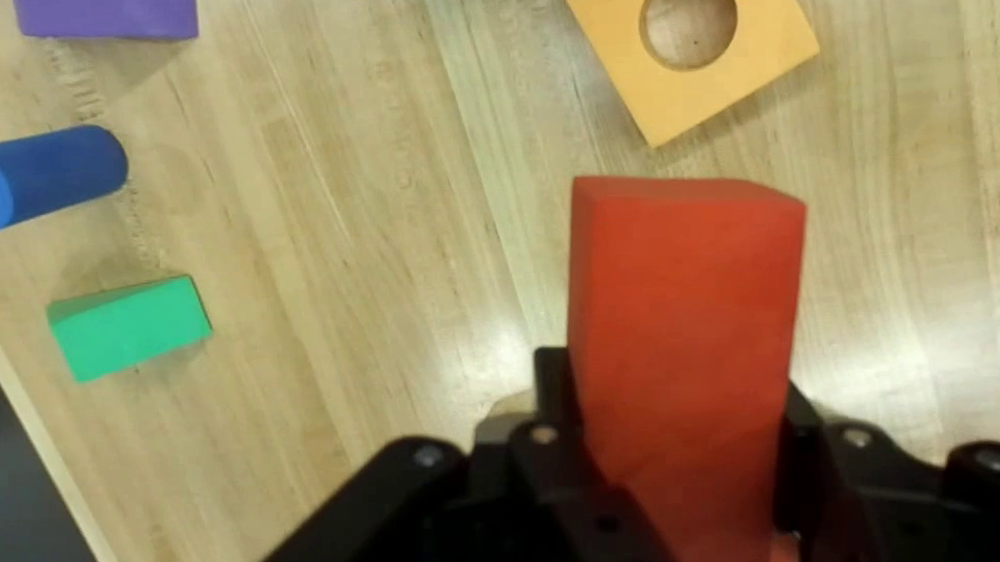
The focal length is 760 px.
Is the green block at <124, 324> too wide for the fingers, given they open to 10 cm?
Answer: no
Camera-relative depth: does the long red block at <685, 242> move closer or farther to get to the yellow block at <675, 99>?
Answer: farther
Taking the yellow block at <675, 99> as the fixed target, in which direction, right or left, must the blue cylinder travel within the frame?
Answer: right
